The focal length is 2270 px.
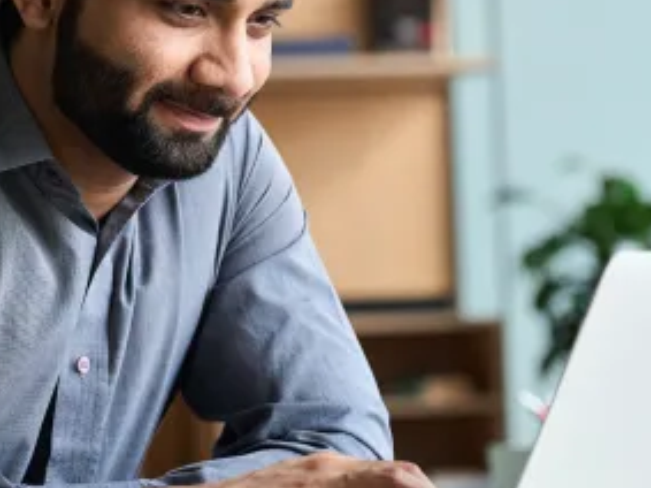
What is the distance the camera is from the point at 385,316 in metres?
5.35

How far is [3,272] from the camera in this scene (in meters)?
1.81

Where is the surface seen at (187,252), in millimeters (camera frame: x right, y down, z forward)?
(-123, 7, 2023)

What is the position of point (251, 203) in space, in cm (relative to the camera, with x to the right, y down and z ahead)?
(-7, -4, 212)

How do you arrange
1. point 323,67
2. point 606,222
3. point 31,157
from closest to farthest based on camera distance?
point 31,157, point 606,222, point 323,67

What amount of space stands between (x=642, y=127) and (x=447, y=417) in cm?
93

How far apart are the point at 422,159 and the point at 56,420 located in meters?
3.65

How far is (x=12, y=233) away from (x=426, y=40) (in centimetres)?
358

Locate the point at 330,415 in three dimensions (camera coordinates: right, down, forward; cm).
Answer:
(0, 15, 200)

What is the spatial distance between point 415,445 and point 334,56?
95cm

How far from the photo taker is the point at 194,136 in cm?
186

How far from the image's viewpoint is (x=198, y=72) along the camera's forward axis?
1813 millimetres

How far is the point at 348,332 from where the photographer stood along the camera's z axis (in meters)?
2.12

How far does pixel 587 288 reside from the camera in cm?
411

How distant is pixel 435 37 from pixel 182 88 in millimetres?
3557

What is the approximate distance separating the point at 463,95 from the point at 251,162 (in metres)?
3.57

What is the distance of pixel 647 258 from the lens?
4.68ft

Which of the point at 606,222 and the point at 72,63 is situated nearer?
the point at 72,63

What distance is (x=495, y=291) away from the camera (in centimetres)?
563

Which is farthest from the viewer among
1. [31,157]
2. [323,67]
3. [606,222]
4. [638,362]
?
[323,67]

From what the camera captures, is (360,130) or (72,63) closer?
(72,63)

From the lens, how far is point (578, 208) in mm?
5685
